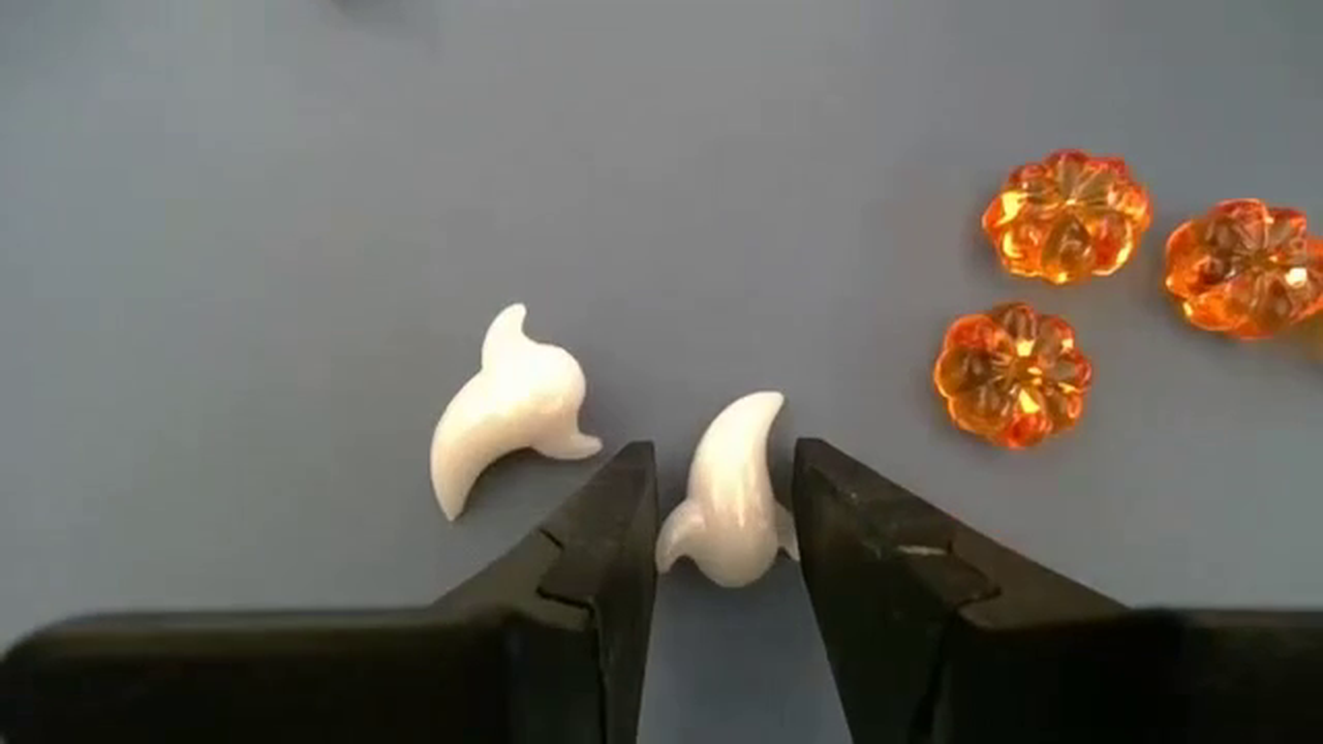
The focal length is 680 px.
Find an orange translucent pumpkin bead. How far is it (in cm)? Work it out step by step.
Pixel: (1067, 215)
Opposite edges: (1041, 163), (1097, 274)
Apparent size = √((1097 - 1041)² + (274 - 163)²) = 124 px
Real size ≈ 2.1 cm
Distance = focal length · real size / apparent size = 680 · 2.1 / 124 = 11.5 cm
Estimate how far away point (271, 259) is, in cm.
11.8
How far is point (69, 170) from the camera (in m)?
0.12
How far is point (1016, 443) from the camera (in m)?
0.11
